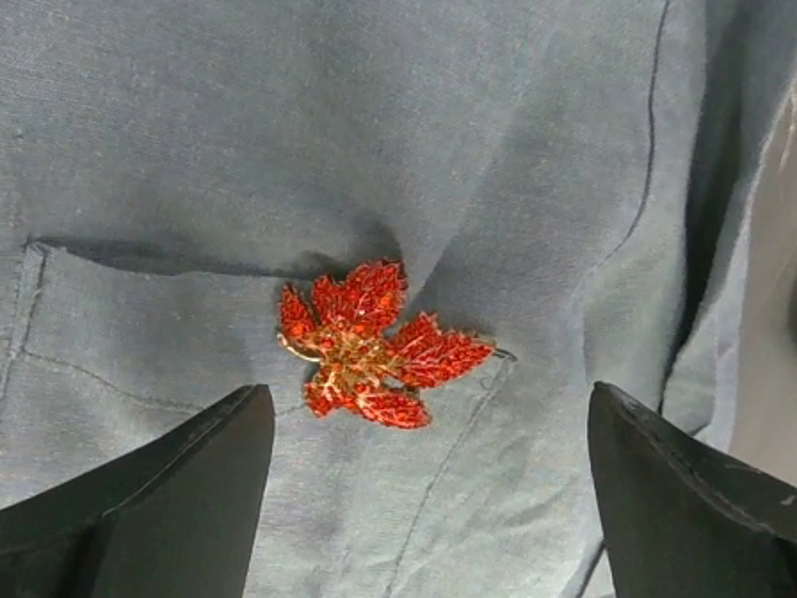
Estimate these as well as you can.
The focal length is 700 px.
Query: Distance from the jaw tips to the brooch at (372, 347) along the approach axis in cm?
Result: 1.2
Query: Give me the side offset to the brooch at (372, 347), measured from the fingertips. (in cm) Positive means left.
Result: 1.2
